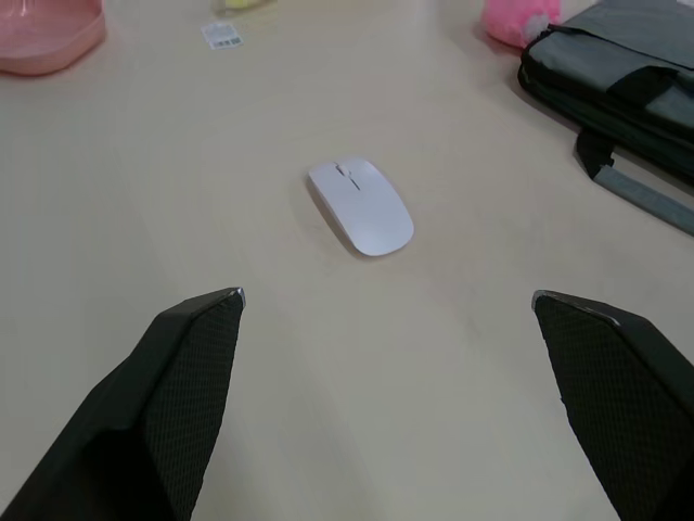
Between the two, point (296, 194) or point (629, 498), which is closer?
point (629, 498)

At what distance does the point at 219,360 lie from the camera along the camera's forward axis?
0.282 feet

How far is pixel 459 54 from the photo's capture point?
517 mm

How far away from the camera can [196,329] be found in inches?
2.98

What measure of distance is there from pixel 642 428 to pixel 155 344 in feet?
0.257

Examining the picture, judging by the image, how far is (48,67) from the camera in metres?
0.463

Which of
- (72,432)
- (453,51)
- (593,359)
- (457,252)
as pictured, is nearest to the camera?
(72,432)

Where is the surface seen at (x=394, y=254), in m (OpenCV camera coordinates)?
(0.036, -0.004, 0.332)

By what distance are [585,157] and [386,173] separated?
19.2 cm

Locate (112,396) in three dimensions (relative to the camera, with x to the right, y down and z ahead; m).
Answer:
(-0.033, 0.019, 0.060)

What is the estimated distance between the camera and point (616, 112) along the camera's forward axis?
0.402 metres

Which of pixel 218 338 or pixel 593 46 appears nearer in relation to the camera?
pixel 218 338

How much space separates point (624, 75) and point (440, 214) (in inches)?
9.78

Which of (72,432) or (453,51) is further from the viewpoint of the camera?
(453,51)

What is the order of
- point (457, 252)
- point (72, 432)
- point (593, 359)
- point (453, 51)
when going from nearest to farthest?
point (72, 432) → point (593, 359) → point (457, 252) → point (453, 51)

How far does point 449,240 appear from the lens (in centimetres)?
34.2

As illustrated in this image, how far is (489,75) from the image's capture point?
1.599 ft

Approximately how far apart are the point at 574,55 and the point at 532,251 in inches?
9.73

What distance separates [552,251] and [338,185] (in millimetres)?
181

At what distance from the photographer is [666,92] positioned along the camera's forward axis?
0.393 meters

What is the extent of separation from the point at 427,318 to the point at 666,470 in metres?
0.238

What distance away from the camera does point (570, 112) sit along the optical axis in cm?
43.1

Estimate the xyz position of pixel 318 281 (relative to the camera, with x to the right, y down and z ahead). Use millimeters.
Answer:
(-21, 16, 317)
